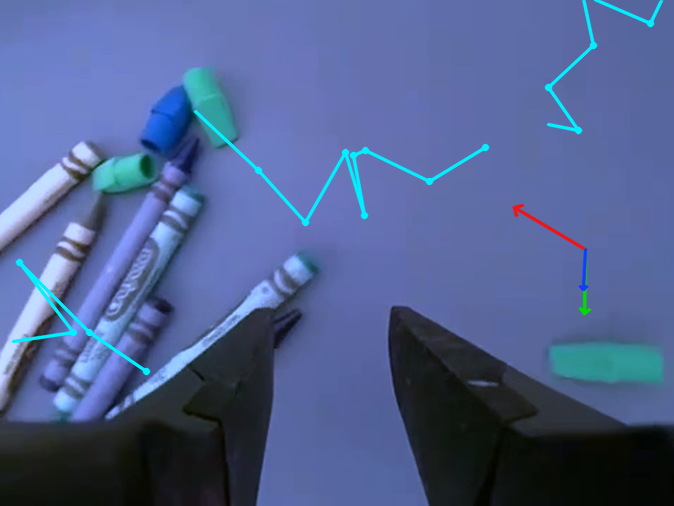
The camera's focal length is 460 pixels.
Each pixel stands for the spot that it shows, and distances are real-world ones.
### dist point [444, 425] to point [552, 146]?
95 millimetres

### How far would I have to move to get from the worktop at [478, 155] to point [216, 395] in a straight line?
108 millimetres

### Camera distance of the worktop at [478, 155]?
140 millimetres

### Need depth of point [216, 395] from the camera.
63 millimetres

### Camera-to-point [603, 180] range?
138 millimetres

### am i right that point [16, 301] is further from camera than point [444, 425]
Yes

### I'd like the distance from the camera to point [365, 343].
137 millimetres

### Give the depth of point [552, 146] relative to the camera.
139 millimetres

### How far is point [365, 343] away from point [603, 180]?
82 millimetres

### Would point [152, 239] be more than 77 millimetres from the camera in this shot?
Yes

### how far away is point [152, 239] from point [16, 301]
56 millimetres

